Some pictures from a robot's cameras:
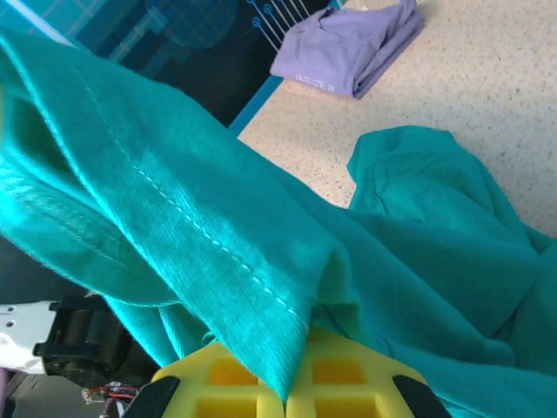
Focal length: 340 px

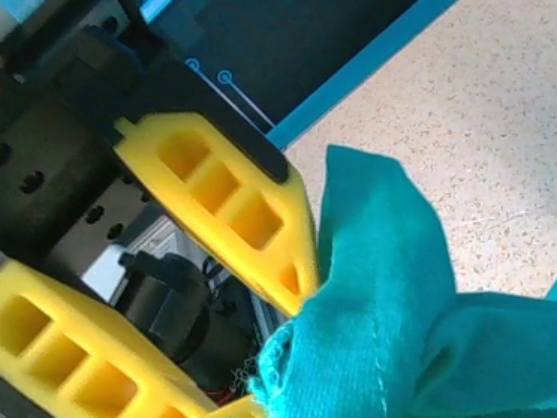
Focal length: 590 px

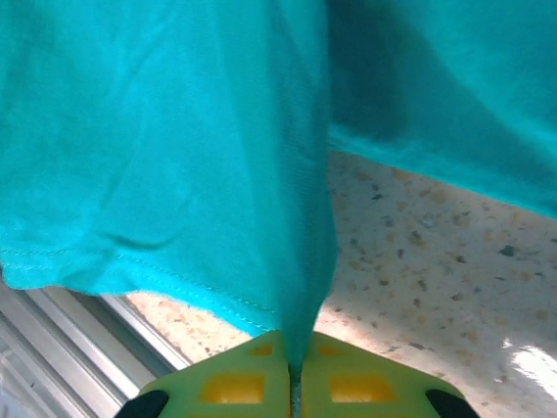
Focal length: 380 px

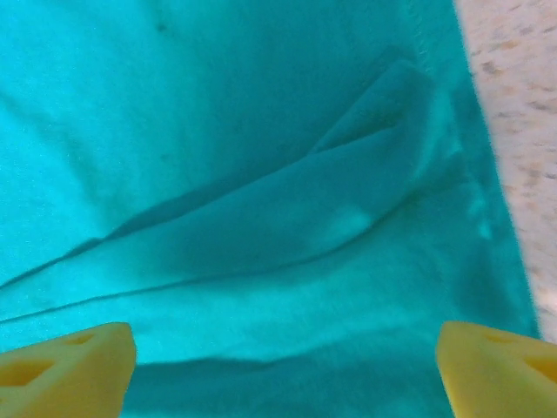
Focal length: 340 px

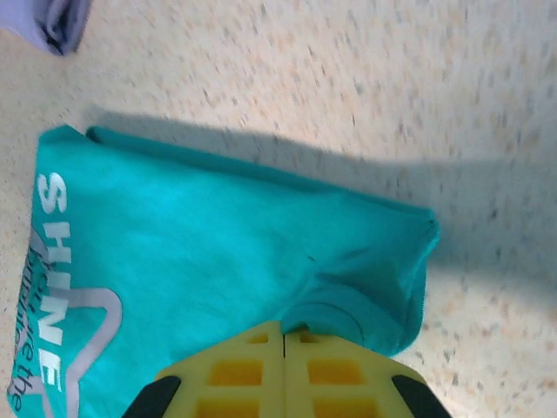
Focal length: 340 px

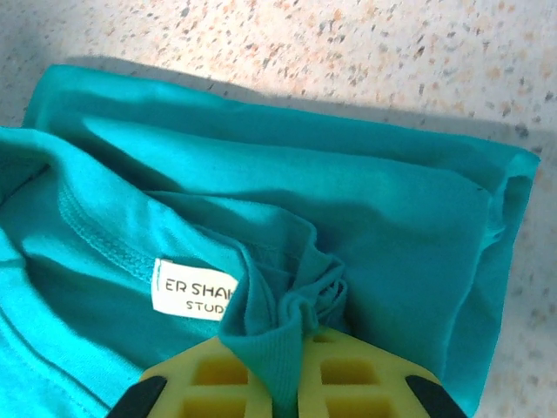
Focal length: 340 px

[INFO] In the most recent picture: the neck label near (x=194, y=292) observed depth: 110 mm
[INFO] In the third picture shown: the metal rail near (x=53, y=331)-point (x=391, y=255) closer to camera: Point (x=391, y=255)
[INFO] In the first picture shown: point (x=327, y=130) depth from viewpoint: 512 mm
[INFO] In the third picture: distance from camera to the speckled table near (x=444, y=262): 93 mm
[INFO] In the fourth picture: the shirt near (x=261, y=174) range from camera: 115 mm
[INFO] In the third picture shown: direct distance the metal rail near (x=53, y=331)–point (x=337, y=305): 160 mm
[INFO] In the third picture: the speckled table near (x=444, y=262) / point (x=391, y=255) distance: 13 mm
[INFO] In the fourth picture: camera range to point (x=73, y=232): 134 mm
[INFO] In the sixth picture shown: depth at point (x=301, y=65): 141 mm
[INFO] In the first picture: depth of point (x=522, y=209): 295 mm
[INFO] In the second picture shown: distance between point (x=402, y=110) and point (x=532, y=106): 143 mm
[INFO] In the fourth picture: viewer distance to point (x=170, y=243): 125 mm
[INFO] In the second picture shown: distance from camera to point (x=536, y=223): 421 mm
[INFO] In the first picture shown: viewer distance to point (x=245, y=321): 66 mm
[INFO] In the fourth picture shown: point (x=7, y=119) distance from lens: 132 mm
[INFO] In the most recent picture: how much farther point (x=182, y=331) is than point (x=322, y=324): 28 mm
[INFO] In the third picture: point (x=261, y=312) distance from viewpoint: 117 mm
